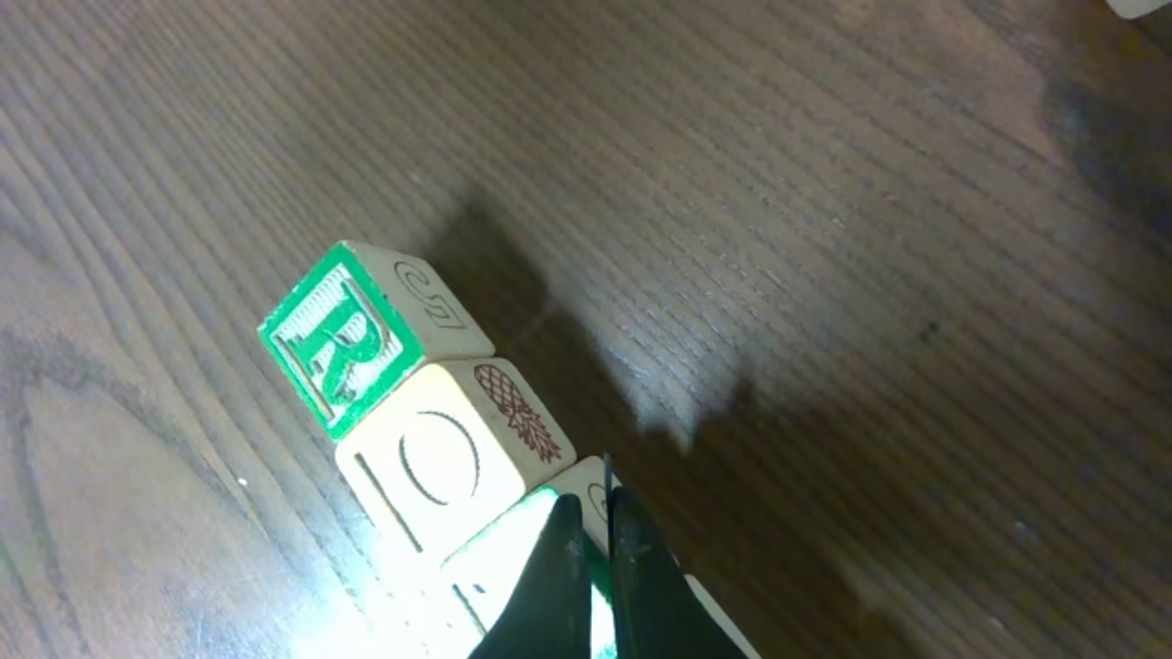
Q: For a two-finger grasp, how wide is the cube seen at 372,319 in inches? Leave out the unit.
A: 1.5
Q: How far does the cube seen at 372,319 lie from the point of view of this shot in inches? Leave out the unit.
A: 4.4
